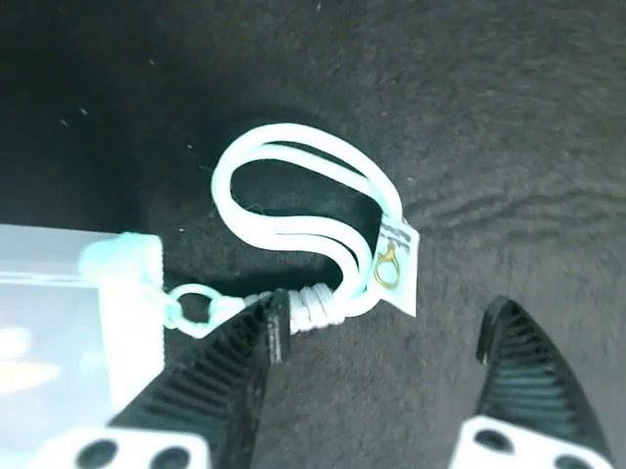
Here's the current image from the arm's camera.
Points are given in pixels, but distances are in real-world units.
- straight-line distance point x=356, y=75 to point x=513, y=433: 0.123 m
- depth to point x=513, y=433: 0.073 m
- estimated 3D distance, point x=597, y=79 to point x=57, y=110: 0.191 m
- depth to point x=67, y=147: 0.160 m
